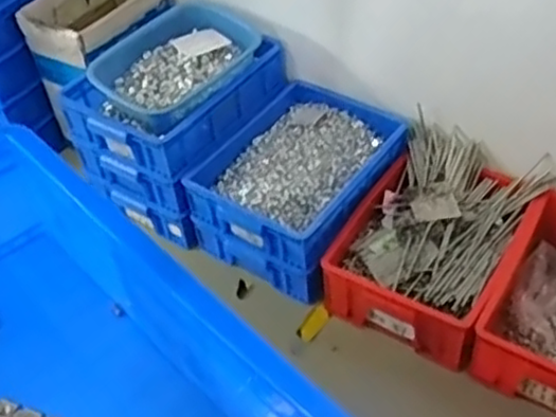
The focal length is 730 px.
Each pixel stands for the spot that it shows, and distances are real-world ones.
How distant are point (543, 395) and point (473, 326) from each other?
0.184m

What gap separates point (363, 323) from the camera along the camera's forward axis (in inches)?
56.85

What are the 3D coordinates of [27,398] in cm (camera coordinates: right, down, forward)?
(-17.0, 12.9, 51.2)

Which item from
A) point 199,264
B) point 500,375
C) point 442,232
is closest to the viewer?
point 500,375

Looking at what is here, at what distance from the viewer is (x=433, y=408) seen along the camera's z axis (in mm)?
1343

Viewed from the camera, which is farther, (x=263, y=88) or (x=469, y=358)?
(x=263, y=88)

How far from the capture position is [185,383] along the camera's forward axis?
50.6 centimetres

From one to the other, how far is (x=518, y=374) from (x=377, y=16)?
3.069ft

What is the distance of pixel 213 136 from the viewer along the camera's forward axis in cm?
157.6

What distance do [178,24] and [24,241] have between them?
116.6cm

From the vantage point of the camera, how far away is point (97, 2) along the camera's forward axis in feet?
6.129

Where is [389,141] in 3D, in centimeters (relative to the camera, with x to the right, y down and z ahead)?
(25.5, -15.4, 166.1)

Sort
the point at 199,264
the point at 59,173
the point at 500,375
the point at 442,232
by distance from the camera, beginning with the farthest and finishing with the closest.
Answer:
1. the point at 199,264
2. the point at 442,232
3. the point at 500,375
4. the point at 59,173

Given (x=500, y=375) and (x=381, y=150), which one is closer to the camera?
(x=500, y=375)

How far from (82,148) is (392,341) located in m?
0.808

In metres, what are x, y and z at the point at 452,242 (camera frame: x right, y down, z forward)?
(0.347, 0.068, 1.433)

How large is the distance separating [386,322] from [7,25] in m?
1.080

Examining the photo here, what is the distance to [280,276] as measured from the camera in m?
1.520

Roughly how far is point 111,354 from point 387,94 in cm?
153.7

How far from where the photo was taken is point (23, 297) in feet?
1.887

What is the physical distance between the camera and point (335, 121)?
5.590ft

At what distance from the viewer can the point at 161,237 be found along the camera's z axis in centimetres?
164.7
